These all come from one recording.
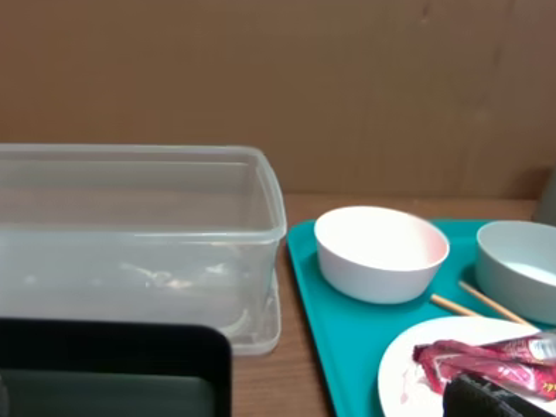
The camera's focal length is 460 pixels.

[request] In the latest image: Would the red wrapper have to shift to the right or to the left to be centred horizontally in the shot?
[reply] left
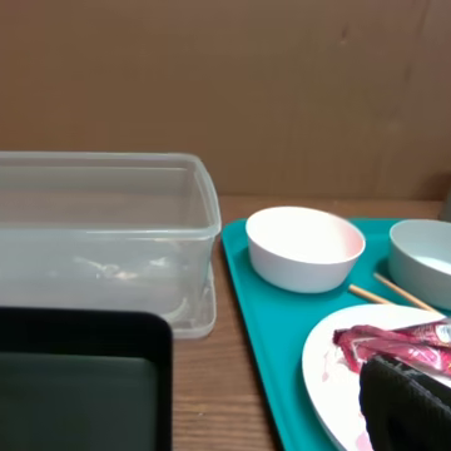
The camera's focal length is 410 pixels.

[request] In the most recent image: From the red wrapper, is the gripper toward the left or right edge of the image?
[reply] left
